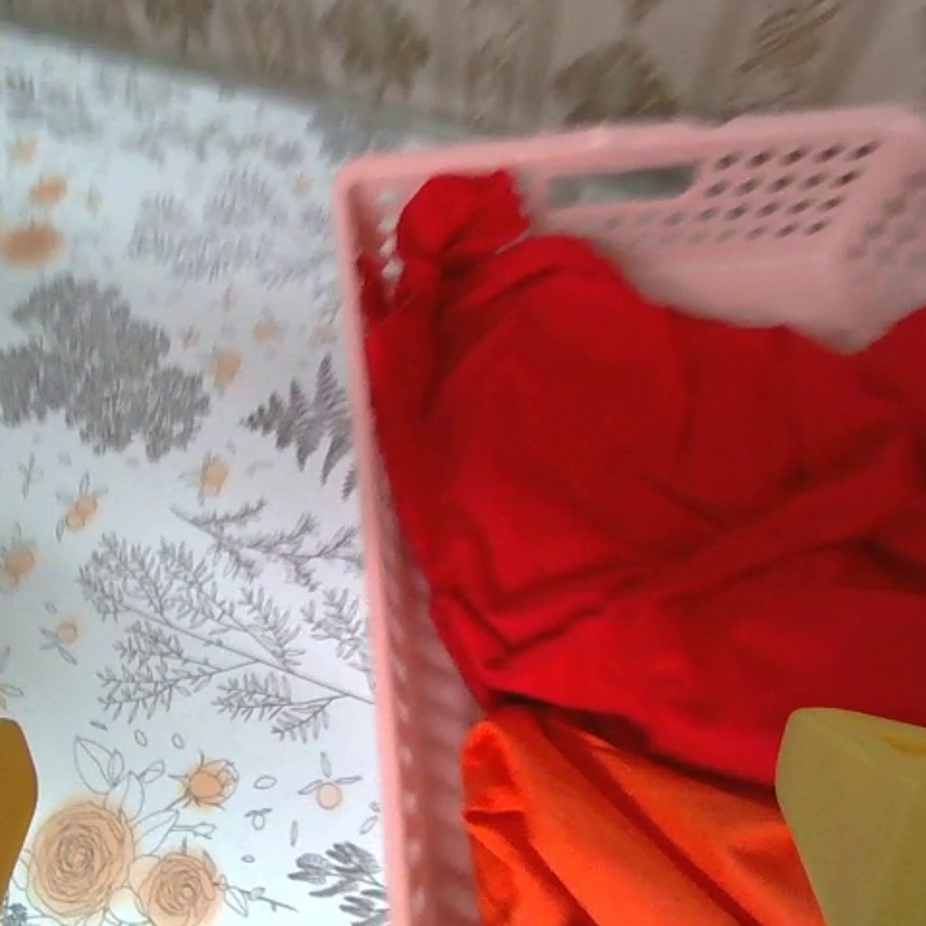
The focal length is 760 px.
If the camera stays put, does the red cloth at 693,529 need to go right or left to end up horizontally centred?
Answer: left
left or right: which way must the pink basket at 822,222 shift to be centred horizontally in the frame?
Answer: left
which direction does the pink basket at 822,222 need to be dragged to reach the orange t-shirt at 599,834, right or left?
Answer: left
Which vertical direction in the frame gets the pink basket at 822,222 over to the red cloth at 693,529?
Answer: down
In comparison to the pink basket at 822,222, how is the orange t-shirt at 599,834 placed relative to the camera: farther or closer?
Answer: closer
